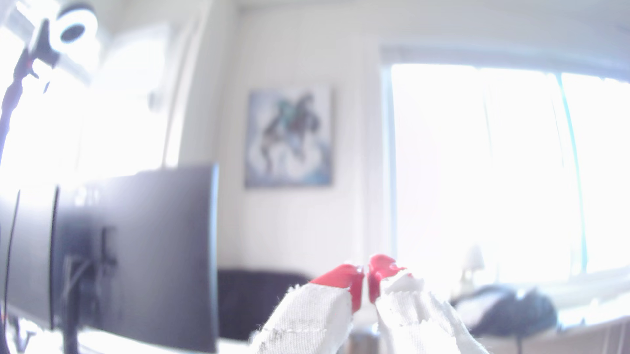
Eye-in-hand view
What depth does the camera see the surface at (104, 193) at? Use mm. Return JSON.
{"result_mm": 338}

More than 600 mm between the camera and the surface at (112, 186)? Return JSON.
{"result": false}

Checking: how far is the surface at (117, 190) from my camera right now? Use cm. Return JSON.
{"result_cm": 33.8}

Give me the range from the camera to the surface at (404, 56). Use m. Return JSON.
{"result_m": 0.706}

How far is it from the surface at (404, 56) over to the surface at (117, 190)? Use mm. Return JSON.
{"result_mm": 556}

